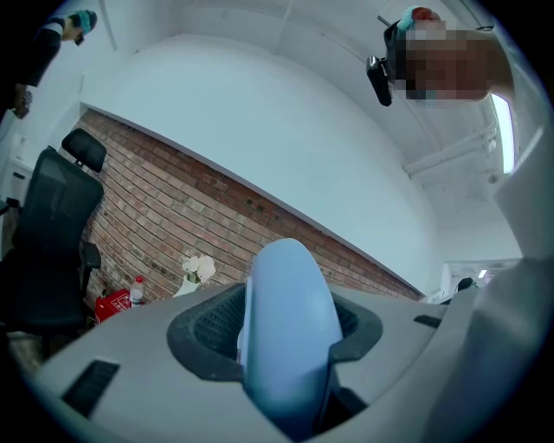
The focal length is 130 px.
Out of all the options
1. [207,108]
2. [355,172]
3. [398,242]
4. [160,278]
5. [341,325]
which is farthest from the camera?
[398,242]

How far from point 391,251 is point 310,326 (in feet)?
4.508

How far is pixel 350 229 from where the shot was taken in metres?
0.811

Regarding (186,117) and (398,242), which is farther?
(398,242)

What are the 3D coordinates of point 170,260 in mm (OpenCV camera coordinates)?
(-607, 233, 615)

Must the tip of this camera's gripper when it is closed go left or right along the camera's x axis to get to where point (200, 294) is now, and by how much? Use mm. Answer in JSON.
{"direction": "left", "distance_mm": 62}

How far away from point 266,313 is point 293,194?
2.241ft

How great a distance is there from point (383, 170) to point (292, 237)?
3.855 ft

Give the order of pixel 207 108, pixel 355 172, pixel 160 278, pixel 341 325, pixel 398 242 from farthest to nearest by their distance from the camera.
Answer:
pixel 398 242
pixel 355 172
pixel 207 108
pixel 160 278
pixel 341 325

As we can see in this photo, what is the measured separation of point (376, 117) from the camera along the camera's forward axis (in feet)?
3.731

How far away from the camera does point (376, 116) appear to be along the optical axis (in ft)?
3.714

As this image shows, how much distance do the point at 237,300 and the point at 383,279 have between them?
5.385 feet

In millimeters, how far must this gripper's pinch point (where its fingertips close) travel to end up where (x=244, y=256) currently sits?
683

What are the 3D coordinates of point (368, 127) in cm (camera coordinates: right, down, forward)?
(103.5, -105.3, 111.7)

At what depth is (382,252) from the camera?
0.901m

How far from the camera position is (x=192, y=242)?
668mm

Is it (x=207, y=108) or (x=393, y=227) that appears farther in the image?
(x=393, y=227)

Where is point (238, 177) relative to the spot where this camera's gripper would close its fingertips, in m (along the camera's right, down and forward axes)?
(-0.216, -0.285, 0.567)

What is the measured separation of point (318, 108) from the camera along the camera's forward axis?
91.0 cm

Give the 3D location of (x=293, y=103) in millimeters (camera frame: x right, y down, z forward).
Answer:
(136, -938, 837)

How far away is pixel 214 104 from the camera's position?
0.658 metres

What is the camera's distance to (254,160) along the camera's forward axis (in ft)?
2.221

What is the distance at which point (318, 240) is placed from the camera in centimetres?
91.4

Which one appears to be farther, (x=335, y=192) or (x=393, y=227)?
(x=393, y=227)

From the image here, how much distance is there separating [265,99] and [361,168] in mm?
930

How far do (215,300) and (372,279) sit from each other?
1476 millimetres

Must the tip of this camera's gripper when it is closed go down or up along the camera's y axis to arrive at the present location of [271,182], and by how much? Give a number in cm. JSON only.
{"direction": "up", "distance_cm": 25.5}
